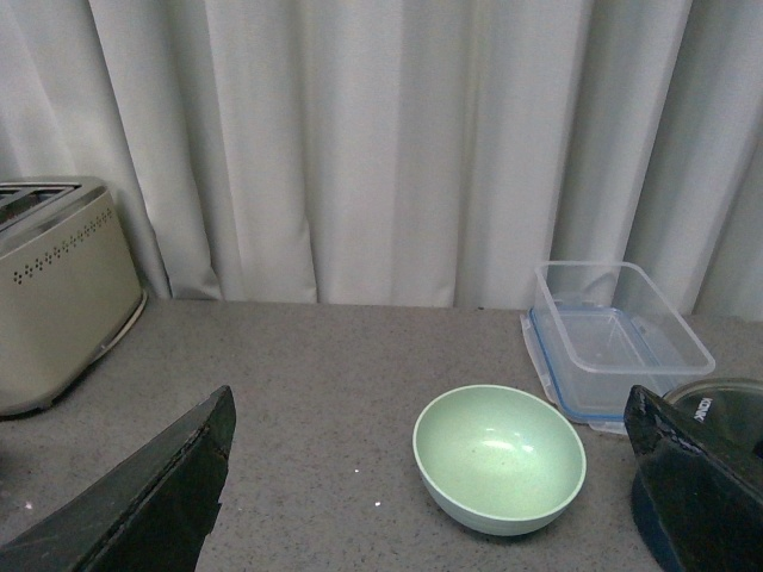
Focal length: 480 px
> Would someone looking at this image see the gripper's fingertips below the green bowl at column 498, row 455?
no
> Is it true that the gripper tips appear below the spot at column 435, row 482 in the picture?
no
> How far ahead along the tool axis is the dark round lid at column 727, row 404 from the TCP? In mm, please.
216 mm
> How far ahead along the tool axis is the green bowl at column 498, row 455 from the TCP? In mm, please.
221 mm
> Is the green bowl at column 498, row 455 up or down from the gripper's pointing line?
down
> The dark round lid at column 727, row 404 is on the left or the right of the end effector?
right
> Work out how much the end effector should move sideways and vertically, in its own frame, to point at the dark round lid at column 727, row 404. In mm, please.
right: 279 mm / down: 207 mm
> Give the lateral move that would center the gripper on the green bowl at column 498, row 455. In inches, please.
right: 3.8 in
